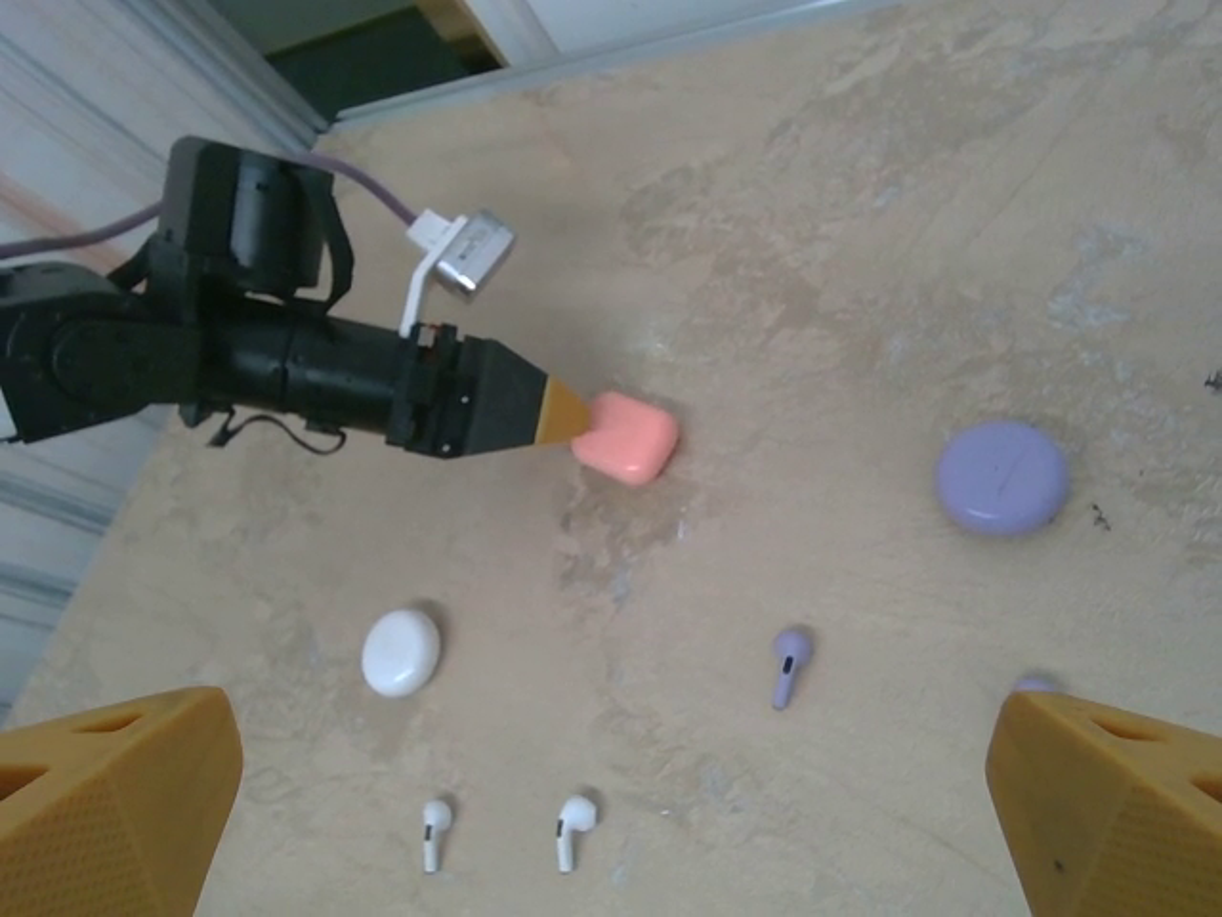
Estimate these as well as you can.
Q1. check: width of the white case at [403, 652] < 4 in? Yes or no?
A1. Yes

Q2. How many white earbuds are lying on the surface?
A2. Two

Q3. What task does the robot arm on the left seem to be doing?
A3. It seems to be picking up or moving a small pink case.

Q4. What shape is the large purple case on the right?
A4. Round, like a disc

